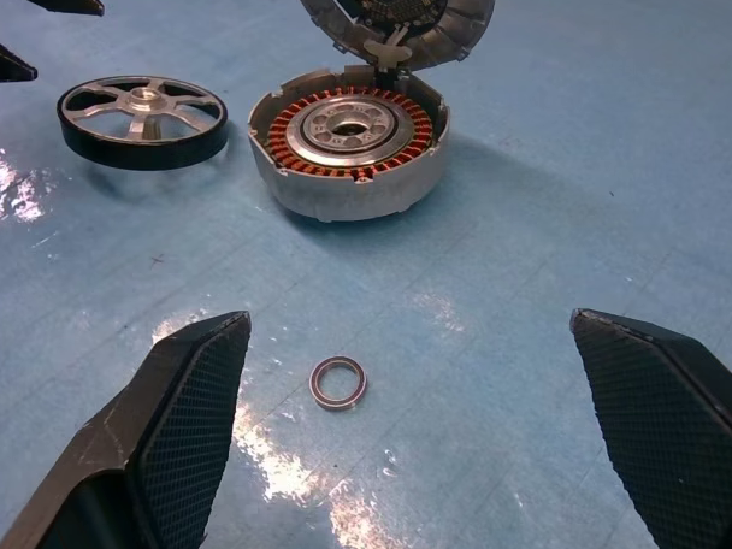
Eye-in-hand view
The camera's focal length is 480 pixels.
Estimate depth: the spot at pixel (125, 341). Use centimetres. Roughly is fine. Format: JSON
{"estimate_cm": 20}
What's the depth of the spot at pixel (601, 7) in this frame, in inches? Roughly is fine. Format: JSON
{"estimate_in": 15}
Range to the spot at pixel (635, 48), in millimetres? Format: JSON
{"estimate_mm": 338}
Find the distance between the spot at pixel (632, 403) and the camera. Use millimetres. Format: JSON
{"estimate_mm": 82}
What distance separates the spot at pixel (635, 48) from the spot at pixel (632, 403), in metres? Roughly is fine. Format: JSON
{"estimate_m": 0.35}
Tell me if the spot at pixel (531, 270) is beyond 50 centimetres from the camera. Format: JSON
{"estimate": false}
